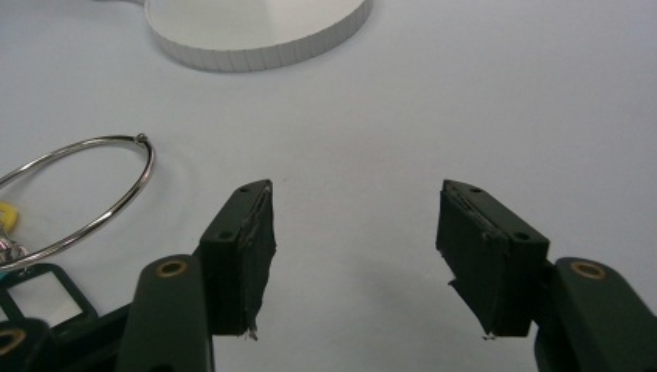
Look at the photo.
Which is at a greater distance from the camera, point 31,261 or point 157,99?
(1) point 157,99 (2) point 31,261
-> (1)
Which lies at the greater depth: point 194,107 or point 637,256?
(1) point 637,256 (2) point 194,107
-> (2)
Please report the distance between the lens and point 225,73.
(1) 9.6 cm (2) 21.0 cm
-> (2)
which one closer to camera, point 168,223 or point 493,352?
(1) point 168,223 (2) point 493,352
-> (2)
